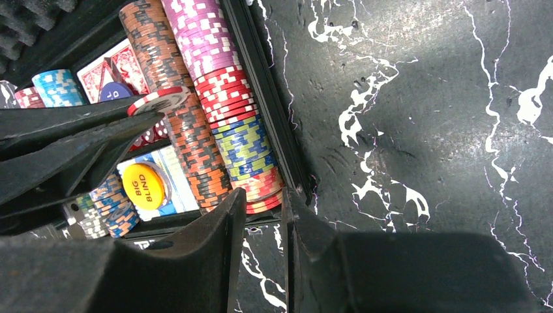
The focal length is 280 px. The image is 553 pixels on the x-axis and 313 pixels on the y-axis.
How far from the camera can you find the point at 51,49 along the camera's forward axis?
0.26 m

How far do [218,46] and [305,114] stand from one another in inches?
3.19

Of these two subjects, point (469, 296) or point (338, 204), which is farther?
point (338, 204)

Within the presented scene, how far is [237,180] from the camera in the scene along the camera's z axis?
20.9cm

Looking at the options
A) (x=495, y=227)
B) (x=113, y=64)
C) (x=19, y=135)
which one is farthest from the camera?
(x=113, y=64)

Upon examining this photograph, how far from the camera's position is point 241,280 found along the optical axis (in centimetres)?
31.2

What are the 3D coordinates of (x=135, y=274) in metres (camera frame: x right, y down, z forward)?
(-0.021, 0.017, 0.042)

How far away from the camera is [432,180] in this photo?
0.20m

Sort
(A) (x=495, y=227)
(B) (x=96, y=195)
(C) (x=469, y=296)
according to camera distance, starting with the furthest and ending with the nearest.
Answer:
(B) (x=96, y=195), (A) (x=495, y=227), (C) (x=469, y=296)

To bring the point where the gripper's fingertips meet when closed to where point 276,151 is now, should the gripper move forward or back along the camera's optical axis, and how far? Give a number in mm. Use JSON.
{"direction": "forward", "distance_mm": 54}

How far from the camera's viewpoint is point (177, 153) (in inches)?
9.11

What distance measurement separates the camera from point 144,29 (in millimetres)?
204

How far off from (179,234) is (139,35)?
180 mm

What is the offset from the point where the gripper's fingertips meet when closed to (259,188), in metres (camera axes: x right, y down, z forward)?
(-0.005, 0.003, 0.058)

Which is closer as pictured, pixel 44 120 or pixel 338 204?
pixel 44 120

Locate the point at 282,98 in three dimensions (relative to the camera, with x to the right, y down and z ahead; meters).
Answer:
(0.005, -0.049, 0.226)

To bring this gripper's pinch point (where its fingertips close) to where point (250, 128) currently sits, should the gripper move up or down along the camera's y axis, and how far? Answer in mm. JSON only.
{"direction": "up", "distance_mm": 40}

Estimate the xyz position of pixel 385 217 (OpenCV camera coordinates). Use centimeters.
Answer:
(8.5, 4.6, 22.3)

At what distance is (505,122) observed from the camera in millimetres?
173

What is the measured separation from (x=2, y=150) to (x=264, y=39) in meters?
0.17

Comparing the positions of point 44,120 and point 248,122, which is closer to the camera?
point 44,120

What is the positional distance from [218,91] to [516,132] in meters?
0.19

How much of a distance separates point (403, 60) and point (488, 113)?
0.203 feet

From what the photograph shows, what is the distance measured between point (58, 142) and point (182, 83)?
94 millimetres

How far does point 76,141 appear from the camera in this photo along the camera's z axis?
0.15m

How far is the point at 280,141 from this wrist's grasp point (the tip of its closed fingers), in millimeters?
62

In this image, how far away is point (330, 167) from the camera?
228 mm
